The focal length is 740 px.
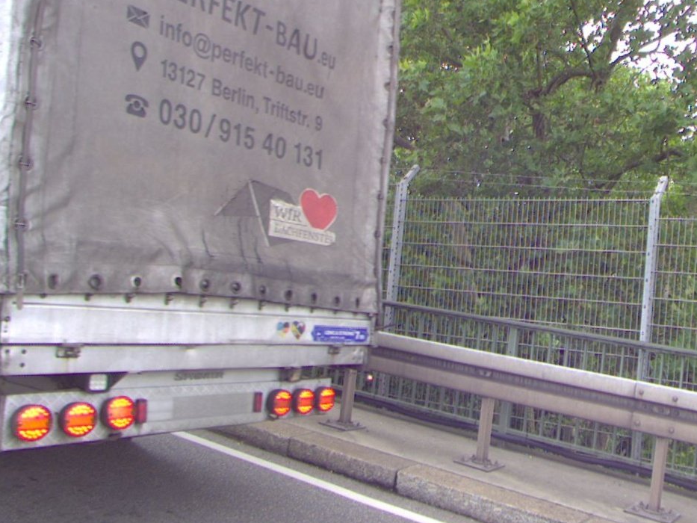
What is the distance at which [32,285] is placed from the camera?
9.71 ft

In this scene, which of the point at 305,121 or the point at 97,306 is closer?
the point at 97,306

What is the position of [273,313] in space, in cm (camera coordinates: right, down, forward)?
(-37, 26, 392)

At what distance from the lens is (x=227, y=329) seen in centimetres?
365

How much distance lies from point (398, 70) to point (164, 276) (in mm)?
2035

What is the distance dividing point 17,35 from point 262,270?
1.43 metres

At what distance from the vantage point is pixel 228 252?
374 cm

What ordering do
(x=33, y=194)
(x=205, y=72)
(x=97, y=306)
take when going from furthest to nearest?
(x=205, y=72)
(x=97, y=306)
(x=33, y=194)

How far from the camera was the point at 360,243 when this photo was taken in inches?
175

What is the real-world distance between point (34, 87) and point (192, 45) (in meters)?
0.85

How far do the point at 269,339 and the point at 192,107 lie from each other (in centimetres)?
115

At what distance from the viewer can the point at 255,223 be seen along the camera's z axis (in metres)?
3.91

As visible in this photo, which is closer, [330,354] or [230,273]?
[230,273]

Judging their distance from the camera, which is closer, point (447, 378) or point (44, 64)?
point (44, 64)

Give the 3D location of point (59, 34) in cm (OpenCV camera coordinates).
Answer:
(-106, -82, 303)

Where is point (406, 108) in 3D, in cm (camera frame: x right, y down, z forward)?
(37, -91, 458)

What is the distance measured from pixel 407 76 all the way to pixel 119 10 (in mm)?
1872

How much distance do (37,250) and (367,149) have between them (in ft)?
6.75

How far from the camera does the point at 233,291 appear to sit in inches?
146

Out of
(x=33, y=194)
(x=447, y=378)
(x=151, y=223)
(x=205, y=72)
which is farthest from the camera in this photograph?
(x=447, y=378)

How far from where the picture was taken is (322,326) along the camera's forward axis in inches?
163

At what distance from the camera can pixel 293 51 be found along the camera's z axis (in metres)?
4.05

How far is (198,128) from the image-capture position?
3642mm
